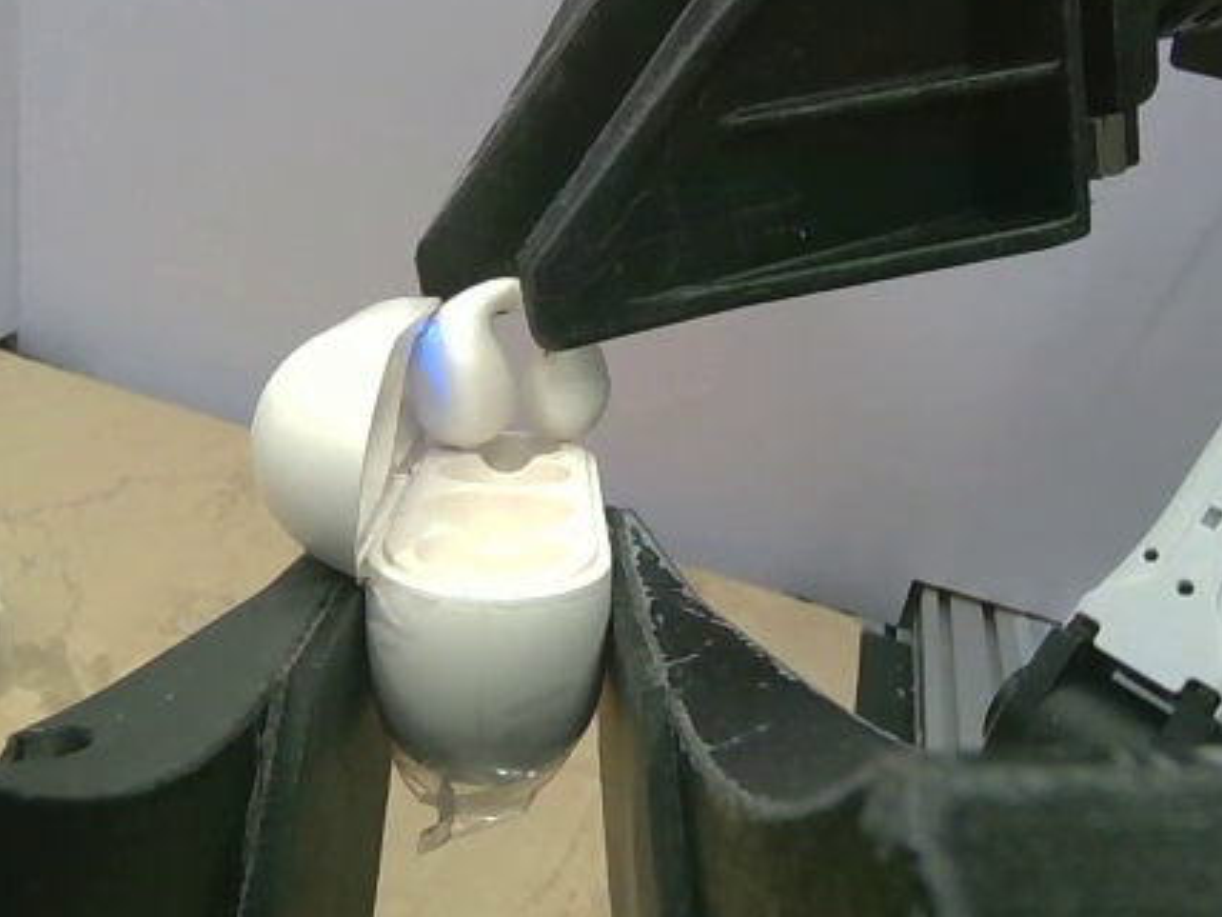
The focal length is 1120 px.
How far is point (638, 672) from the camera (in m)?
0.094
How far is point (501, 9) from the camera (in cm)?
72.1
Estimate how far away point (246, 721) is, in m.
0.079
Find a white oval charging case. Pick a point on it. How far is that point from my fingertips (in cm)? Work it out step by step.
Where the fingertips would meet: at (499, 541), depth: about 14.8 cm
White oval charging case: at (475, 549), depth: about 10.6 cm
Forward = object depth - fingertip depth = 10.6 - 14.8 = -4.2 cm
Right of the fingertips: about 0.0 cm
Down from the fingertips: about -0.6 cm
Straight-line distance = sqrt(forward^2 + right^2 + down^2) = sqrt((-4.2)^2 + 0.0^2 + (-0.6)^2) = 4.2 cm
